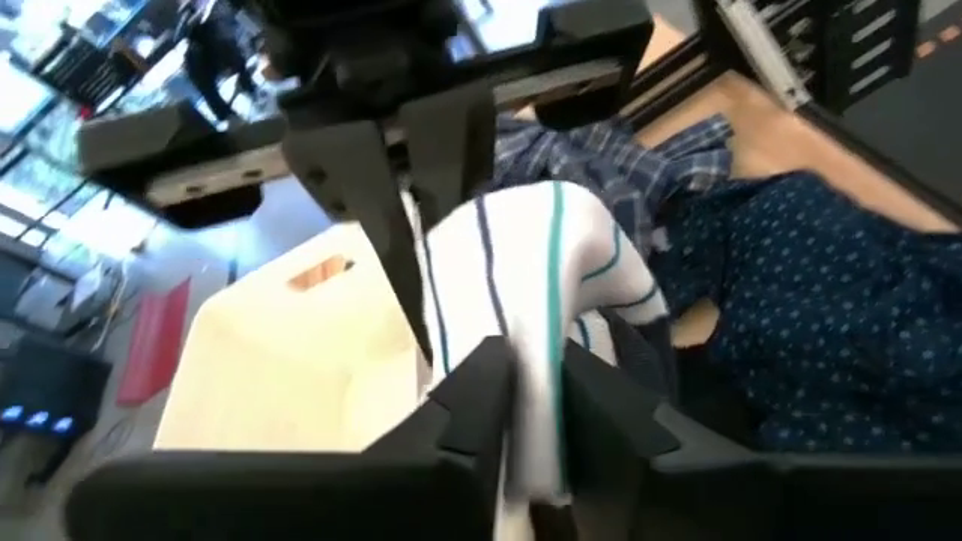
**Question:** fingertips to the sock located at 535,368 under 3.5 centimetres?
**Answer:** Yes.

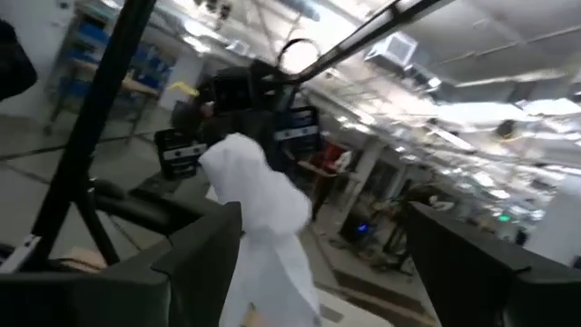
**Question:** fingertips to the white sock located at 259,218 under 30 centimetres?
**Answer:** Yes.

